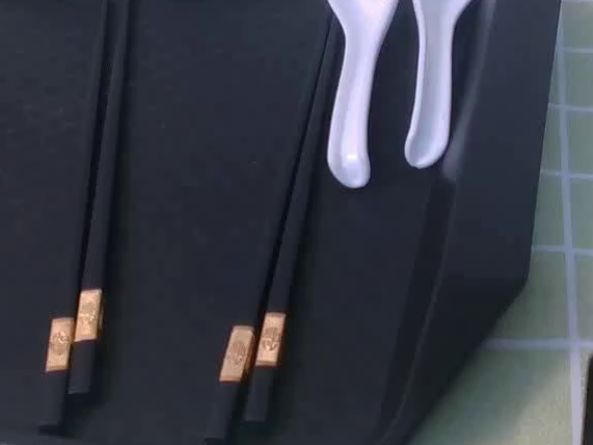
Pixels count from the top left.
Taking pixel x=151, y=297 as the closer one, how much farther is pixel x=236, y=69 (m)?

About 0.086 m.

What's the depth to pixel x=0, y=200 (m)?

About 0.366 m.

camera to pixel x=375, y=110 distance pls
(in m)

About 0.375 m.

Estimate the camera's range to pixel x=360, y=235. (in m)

About 0.329 m.

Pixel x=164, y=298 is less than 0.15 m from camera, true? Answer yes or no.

No.

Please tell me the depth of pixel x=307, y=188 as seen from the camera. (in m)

About 0.347 m.

